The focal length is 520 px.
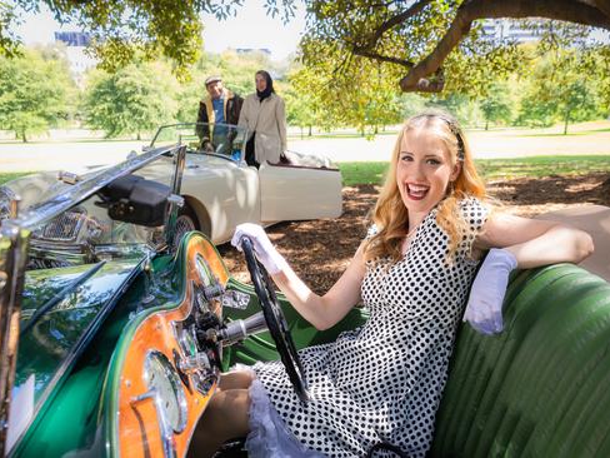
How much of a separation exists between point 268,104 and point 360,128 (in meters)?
5.17

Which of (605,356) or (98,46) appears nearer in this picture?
(605,356)

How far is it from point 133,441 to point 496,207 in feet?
4.72

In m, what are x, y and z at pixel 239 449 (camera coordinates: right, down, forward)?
(-0.23, 0.78, 1.88)

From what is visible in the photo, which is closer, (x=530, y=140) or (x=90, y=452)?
(x=90, y=452)

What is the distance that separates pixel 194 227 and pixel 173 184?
289 cm

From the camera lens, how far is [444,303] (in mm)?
1809

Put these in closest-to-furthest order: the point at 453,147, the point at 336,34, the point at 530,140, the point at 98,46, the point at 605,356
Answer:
1. the point at 605,356
2. the point at 453,147
3. the point at 336,34
4. the point at 98,46
5. the point at 530,140

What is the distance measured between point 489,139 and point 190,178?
33205 millimetres

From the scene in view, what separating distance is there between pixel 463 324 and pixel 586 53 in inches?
500

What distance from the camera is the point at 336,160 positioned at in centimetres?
2099

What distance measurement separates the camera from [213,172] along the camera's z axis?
538 centimetres

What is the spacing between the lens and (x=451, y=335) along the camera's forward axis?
6.12 feet

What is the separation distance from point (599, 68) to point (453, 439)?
45.2 ft

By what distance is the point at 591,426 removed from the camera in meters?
1.23

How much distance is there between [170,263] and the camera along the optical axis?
2.11m

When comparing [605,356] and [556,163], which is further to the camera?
[556,163]

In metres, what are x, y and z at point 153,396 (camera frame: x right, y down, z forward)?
(-0.32, 0.35, 1.13)

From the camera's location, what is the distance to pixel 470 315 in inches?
64.8

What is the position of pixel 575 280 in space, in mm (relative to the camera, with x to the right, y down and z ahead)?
(835, 160, 1562)

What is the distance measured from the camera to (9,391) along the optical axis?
0.88 metres

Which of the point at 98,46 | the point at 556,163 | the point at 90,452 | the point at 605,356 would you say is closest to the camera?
the point at 90,452

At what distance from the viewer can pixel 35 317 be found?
1.53 metres
